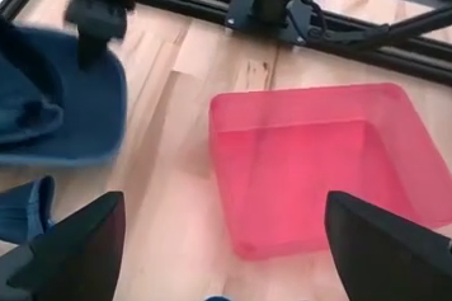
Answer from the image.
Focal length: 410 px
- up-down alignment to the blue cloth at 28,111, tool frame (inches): down 3.1
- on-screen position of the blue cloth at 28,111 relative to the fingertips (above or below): above
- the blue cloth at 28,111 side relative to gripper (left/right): left
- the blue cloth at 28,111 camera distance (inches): 19.2
